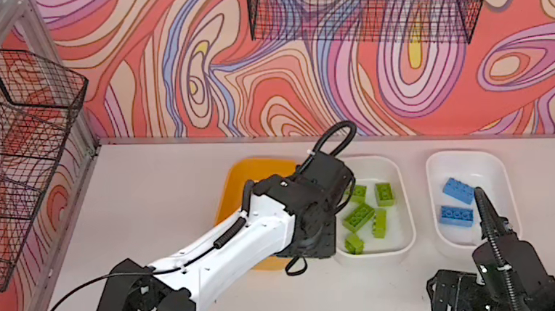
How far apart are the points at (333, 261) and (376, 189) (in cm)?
19.4
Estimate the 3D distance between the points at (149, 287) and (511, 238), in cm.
40.9
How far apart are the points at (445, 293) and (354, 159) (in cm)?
46.5
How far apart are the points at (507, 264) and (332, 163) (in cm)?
26.5
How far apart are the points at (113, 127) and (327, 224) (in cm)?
68.8
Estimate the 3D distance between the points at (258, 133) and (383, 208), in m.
0.371
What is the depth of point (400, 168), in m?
1.108
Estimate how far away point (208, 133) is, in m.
1.271
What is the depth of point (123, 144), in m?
1.274
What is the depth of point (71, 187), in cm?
121.2
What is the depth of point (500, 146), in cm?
128.7
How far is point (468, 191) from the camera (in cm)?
112.4
